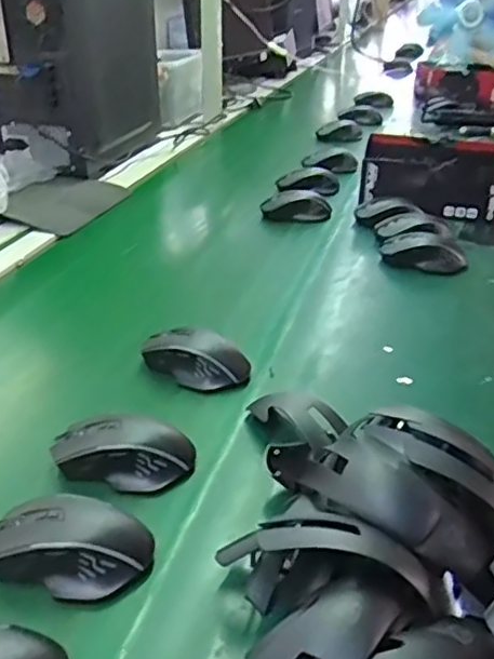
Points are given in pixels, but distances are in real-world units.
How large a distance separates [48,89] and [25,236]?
31.5 centimetres

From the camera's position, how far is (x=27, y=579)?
0.471 m

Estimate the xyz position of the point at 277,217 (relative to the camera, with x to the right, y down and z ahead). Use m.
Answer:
(0.050, -0.183, 1.083)

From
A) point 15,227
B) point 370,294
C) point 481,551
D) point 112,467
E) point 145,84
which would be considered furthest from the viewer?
point 145,84

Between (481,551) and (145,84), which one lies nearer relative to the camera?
(481,551)

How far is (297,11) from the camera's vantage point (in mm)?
2620

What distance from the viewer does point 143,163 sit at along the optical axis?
1322 mm

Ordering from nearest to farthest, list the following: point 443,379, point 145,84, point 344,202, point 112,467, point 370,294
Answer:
point 112,467, point 443,379, point 370,294, point 344,202, point 145,84

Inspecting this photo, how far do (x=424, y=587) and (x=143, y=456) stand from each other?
244 millimetres

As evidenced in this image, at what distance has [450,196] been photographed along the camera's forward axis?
106.2 cm

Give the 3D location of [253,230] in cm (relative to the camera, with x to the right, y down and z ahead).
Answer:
(1.1, -16.1, 108.0)

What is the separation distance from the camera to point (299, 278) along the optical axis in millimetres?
914

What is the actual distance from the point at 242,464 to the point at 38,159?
0.865 metres

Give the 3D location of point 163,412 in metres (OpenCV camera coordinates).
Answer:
(-0.082, 0.081, 0.664)

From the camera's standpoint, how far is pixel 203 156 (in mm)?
1608

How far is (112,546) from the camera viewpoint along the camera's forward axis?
1.533ft

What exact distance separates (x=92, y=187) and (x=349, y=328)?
641 millimetres

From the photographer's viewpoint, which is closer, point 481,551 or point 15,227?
point 481,551

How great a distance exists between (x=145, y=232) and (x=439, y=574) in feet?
2.548

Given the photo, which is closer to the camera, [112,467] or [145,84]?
[112,467]

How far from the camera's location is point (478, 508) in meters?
0.458

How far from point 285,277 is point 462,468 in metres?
0.490

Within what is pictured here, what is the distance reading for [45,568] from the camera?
467mm
